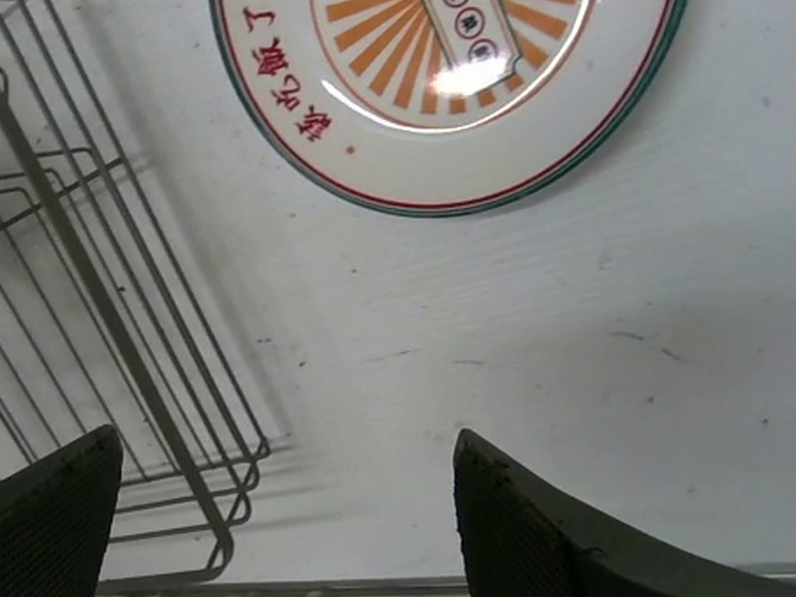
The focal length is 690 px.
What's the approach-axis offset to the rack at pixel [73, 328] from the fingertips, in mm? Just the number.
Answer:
238
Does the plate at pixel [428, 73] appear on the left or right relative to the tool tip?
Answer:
right
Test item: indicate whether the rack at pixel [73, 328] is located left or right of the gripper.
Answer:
left
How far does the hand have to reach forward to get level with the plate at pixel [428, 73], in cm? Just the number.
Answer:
21.6
